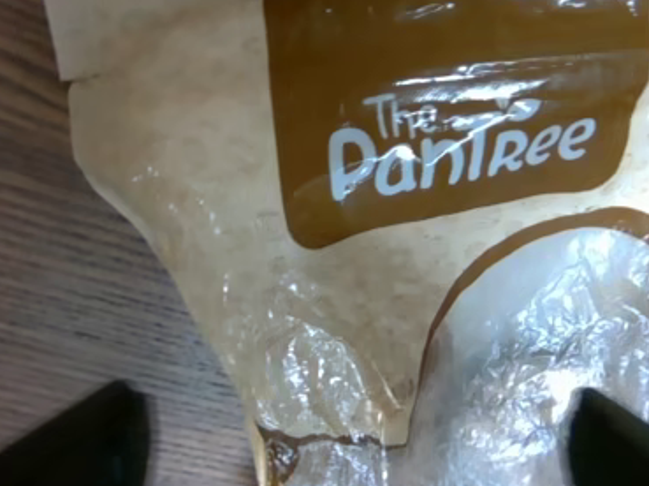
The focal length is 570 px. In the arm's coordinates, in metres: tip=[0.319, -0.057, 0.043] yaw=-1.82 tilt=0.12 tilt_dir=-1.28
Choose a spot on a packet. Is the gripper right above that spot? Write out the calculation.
Packet: at (528, 16)
Going straight down, the gripper lands at: (335, 337)
Offset right in the picture: about 0.035 m
Offset up in the picture: about 0.062 m
Picture right, in the arm's axes = (cos(yaw), sin(yaw)) = (cos(-1.82), sin(-1.82)) = (-0.247, -0.969)
Picture up, in the arm's axes = (-sin(yaw), cos(yaw)) = (0.969, -0.247)
Move = offset right * picture right + offset up * picture up = 0.035 * (-0.247, -0.969) + 0.062 * (0.969, -0.247) = (0.051, -0.049) m
New position = tip + move = (0.319, -0.057) + (0.051, -0.049) = (0.370, -0.106) m
Length of the move = sqrt(0.051^2 + (-0.049)^2) = 0.071 m
Lined up (within 0.02 m)? 0.071 >= 0.02, so no
